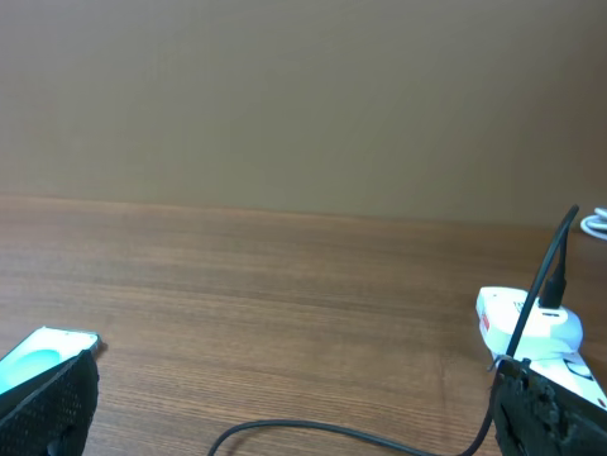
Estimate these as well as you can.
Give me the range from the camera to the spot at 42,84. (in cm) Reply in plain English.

The spot at 42,84 has a depth from the camera of 61.2 cm.

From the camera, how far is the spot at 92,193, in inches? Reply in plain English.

The estimated depth of the spot at 92,193 from the camera is 27.0 in.

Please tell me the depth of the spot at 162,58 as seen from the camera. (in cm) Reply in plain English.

From where the picture was taken, the spot at 162,58 is about 57.3 cm away.

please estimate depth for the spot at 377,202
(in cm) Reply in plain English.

From the lens, the spot at 377,202 is about 62.9 cm away.

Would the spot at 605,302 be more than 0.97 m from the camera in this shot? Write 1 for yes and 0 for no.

0

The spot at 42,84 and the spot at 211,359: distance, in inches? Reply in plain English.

The estimated distance from the spot at 211,359 to the spot at 42,84 is 20.7 in.

